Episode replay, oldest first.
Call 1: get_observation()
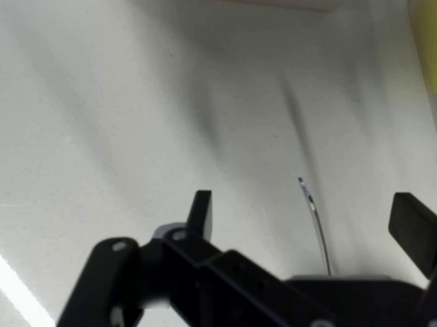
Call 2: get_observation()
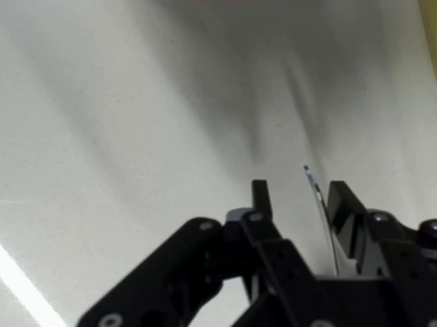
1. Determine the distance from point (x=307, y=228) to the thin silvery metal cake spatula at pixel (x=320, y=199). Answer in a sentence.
It comes to 22 mm.
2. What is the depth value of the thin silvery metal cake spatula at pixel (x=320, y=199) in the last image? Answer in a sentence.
That's 210 mm.
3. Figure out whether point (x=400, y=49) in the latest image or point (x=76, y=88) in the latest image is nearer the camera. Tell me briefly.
Point (x=76, y=88) in the latest image, it seems.
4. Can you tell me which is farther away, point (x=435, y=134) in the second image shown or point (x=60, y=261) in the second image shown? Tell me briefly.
Probably point (x=435, y=134) in the second image shown.
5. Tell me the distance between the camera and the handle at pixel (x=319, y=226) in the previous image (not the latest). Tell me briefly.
Somewhere near 219 mm.
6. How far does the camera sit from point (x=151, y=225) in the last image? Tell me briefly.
Looks like 194 mm.
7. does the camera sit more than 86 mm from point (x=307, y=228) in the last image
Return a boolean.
true
